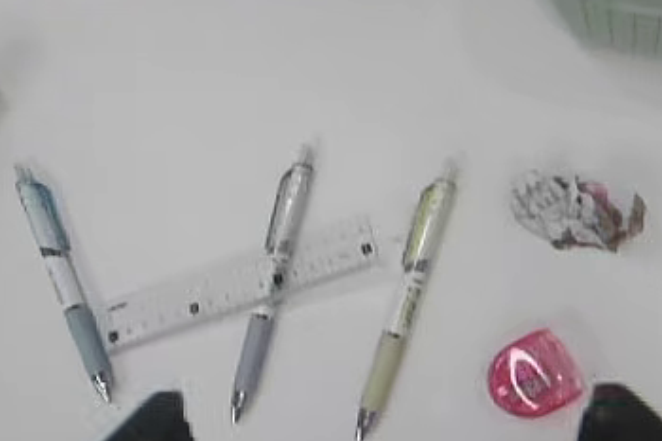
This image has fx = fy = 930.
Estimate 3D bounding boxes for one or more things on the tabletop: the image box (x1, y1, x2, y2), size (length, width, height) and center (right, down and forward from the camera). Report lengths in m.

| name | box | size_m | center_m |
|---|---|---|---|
| crumpled candy wrapper | [511, 170, 647, 252] | [0.064, 0.035, 0.027] | [0.118, -0.005, 0.441] |

